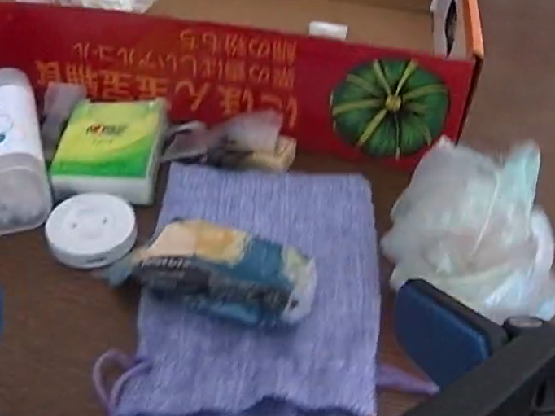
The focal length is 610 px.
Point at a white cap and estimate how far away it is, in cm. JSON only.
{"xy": [91, 229], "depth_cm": 26.2}
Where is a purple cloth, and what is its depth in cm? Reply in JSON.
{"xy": [204, 377], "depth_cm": 20.0}
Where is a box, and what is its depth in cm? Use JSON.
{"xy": [227, 46], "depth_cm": 29.4}
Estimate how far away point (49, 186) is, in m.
0.270
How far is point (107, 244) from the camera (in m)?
0.254
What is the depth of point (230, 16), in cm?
46.6
